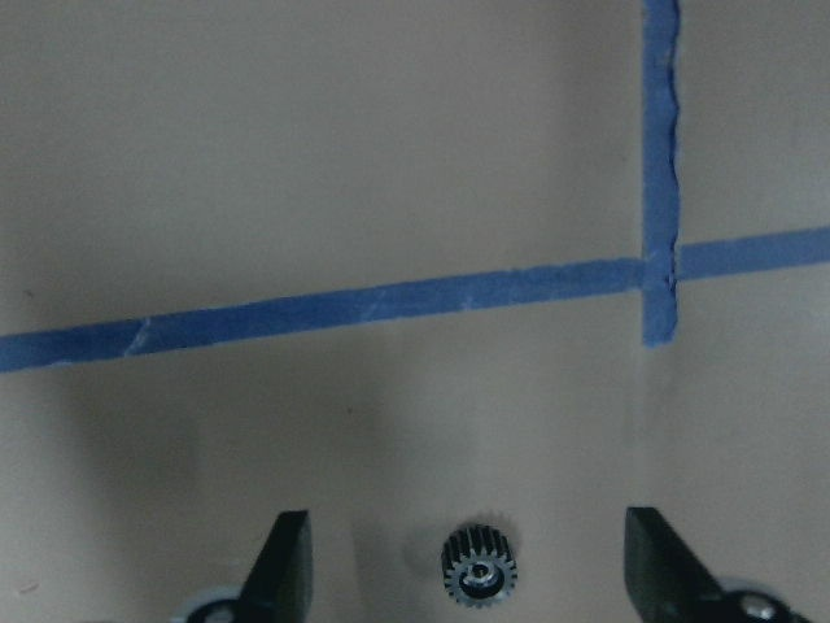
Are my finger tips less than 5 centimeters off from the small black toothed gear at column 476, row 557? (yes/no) Yes
